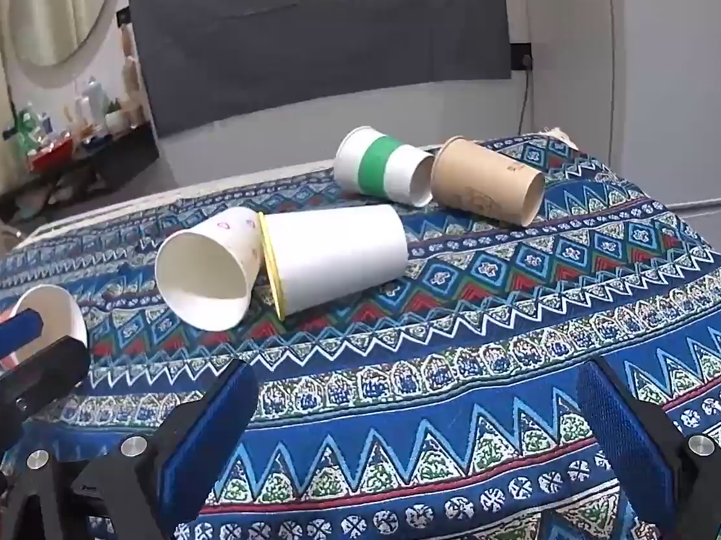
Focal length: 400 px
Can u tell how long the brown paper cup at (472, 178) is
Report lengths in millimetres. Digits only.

100

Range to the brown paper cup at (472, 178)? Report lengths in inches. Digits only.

13.1

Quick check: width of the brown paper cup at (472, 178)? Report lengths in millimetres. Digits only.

57

